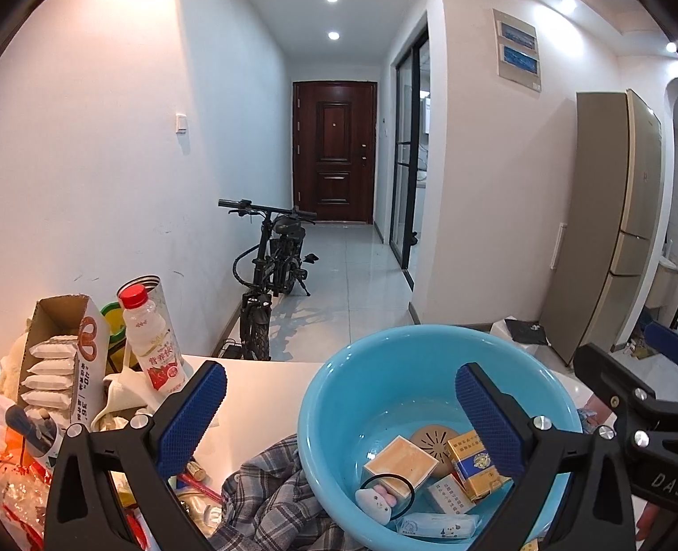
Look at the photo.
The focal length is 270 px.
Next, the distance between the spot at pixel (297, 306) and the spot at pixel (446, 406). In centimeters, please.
171.9 centimeters
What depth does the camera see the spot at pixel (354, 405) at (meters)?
0.301 meters
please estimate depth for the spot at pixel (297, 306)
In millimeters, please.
1994 millimeters
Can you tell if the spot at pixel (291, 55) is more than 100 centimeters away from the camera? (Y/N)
Y
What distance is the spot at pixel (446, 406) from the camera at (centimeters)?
34.0 centimeters
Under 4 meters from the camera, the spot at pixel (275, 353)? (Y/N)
Y
